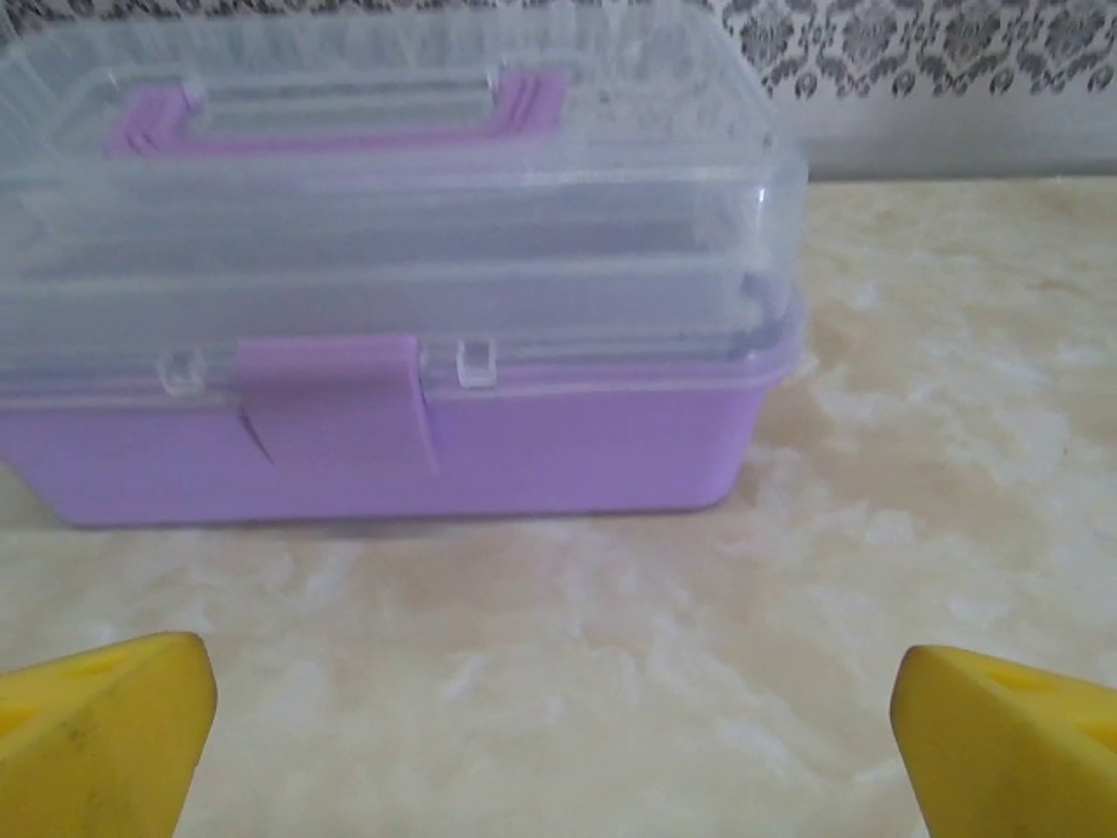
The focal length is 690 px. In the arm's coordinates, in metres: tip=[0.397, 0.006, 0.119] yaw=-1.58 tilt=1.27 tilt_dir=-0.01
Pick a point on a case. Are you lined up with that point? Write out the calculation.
Case: pixel (384, 297)
Where the gripper would land if lowered vertically: below the picture
Gap right in the picture: about -0.045 m
Gap up in the picture: about 0.110 m
Picture right, in the arm's axes = (cos(yaw), sin(yaw)) = (cos(-1.58), sin(-1.58)) = (-0.009, -1.000)
Picture up, in the arm's axes = (-sin(yaw), cos(yaw)) = (1.000, -0.009)
Move = gap right * picture right + gap up * picture up = -0.045 * (-0.009, -1.000) + 0.110 * (1.000, -0.009) = (0.110, 0.044) m
Target = tip + move = (0.397, 0.006) + (0.110, 0.044) = (0.507, 0.050) m
Length of the move = sqrt(0.110^2 + 0.044^2) = 0.118 m
Lined up (within 0.02 m)? 0.118 >= 0.02, so no
